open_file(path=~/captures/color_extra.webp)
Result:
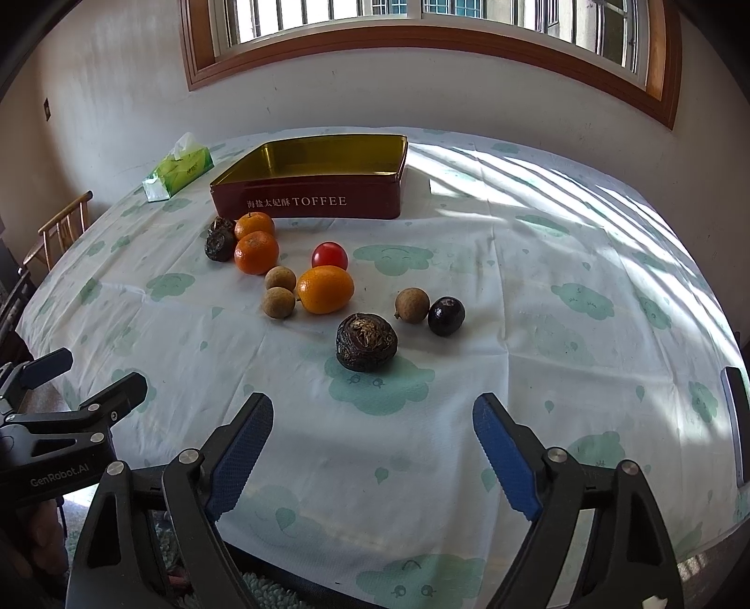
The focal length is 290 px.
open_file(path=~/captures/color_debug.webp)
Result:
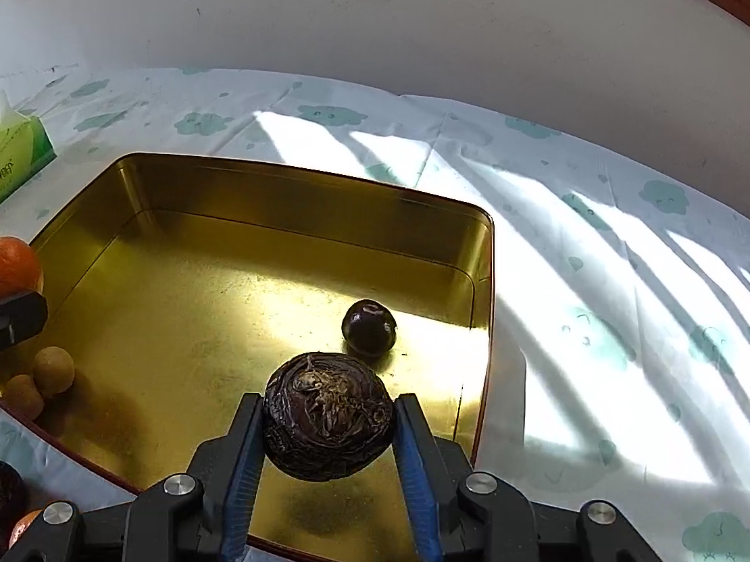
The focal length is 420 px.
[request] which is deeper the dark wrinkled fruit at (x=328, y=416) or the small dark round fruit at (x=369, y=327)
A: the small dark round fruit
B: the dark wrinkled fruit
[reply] A
